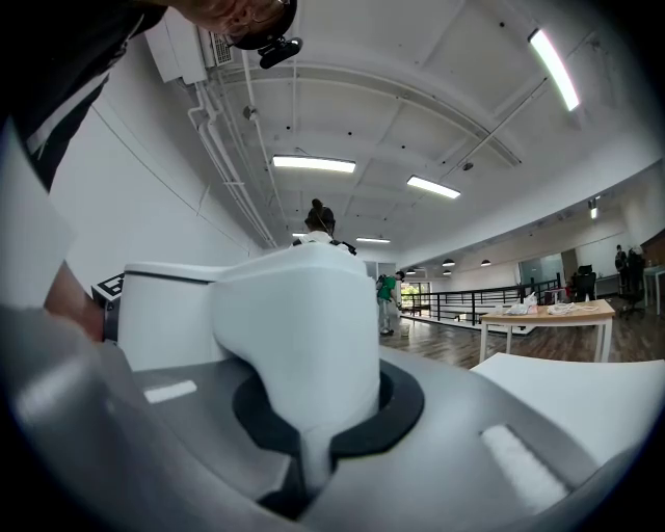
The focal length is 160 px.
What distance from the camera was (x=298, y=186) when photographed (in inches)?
148.87

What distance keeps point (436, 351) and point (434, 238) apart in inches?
141.22

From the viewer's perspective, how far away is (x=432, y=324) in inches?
166.57

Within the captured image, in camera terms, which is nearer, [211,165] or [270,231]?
[211,165]

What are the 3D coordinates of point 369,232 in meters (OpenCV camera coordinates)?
(1.365, -1.191, 6.075)

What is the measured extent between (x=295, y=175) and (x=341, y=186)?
1170mm

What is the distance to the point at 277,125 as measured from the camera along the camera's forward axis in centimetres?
201.9

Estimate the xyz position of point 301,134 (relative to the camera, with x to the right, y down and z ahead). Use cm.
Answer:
(-57.9, -222.5, 225.4)

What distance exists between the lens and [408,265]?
5.716m

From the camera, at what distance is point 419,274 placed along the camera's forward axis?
230.51 inches

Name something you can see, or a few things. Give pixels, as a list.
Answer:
- white handle (301, 321)

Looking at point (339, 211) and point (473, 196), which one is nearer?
point (473, 196)

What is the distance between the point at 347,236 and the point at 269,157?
162.32 inches

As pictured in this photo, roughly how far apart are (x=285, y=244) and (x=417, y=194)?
480.3cm

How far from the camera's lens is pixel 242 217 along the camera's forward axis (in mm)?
3728

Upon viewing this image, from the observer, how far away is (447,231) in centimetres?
400.4

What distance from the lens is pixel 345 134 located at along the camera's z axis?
2249 mm

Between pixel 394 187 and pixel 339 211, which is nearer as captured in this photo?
pixel 394 187
